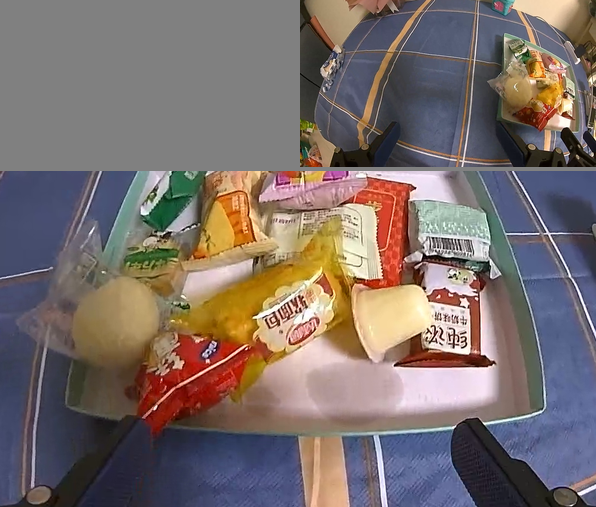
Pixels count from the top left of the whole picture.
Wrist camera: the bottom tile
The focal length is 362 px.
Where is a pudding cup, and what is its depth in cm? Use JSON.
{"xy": [386, 319], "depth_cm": 19.1}
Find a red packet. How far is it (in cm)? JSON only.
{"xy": [187, 378], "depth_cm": 16.1}
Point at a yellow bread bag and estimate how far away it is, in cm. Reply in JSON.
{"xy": [274, 310], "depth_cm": 18.1}
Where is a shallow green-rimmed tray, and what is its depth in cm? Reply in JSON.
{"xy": [510, 315], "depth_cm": 22.0}
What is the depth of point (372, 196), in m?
0.269
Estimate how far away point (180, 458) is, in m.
0.194
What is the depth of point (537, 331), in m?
0.225
